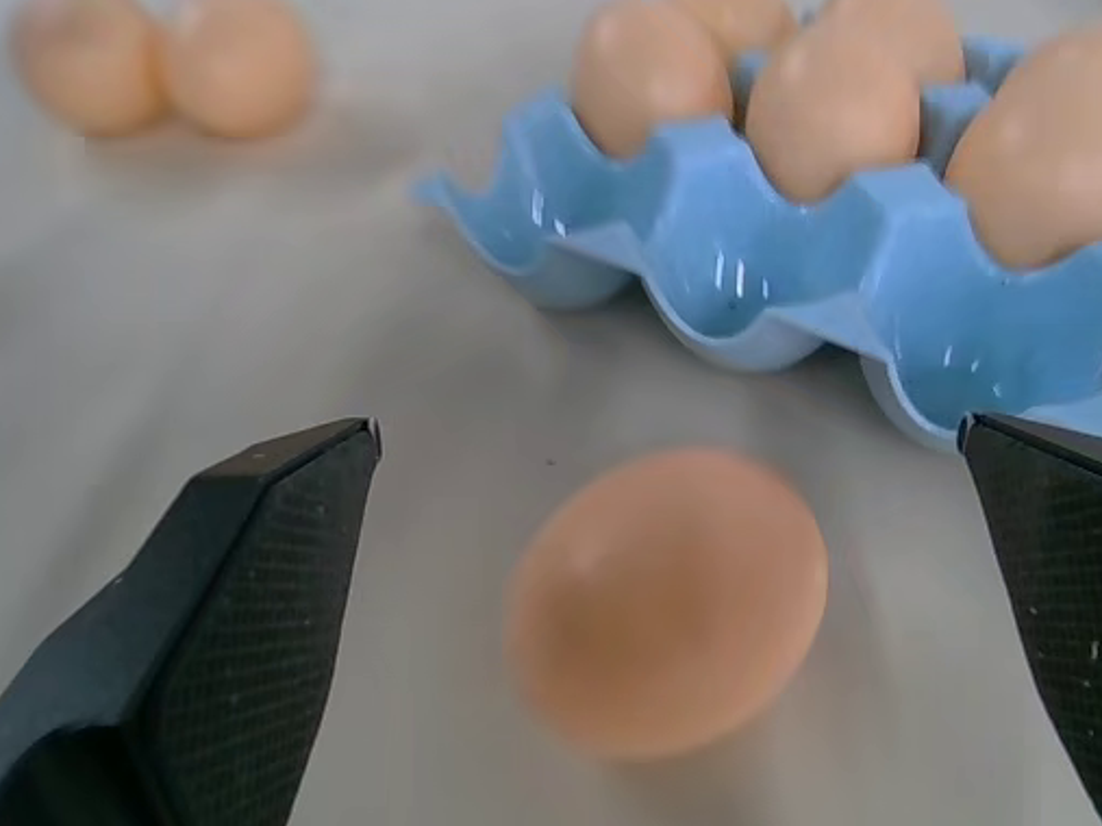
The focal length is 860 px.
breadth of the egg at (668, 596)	5 cm.
